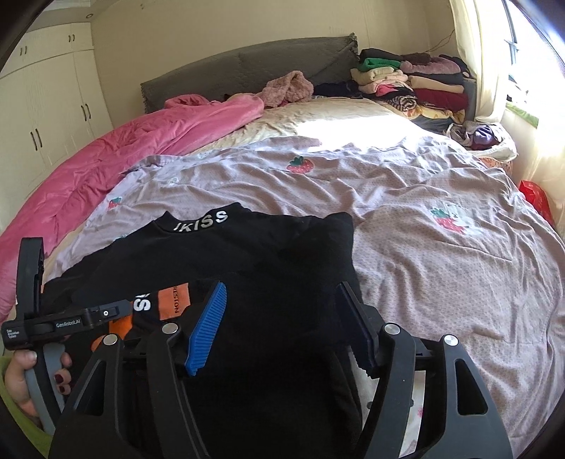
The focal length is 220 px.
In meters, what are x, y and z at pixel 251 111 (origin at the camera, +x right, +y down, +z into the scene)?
(-0.147, -0.619, 0.988)

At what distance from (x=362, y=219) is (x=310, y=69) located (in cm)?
186.2

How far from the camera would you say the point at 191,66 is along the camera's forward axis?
151.8 centimetres

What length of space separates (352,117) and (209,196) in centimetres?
75.3

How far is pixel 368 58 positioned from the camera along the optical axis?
115.8 centimetres

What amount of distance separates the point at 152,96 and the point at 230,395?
2.48 metres

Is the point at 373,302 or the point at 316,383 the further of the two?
the point at 373,302

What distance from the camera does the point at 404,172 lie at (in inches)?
13.90

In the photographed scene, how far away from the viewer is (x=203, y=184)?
1.462 feet

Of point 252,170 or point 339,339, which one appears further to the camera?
point 252,170

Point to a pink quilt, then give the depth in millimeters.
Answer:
(106, 166), 638 millimeters

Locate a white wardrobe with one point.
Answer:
(46,92)

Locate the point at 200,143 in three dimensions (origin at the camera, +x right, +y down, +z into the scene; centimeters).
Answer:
(-33.8, -37.4, 81.8)

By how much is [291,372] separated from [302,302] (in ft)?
0.22

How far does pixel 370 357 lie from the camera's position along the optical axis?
6.6 cm

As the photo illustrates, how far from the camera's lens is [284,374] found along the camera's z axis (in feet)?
0.48

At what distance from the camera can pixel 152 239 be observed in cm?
31.5

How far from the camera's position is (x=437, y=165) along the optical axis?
1.209ft

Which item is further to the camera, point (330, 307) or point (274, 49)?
point (274, 49)

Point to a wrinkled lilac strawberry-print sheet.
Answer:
(424, 226)
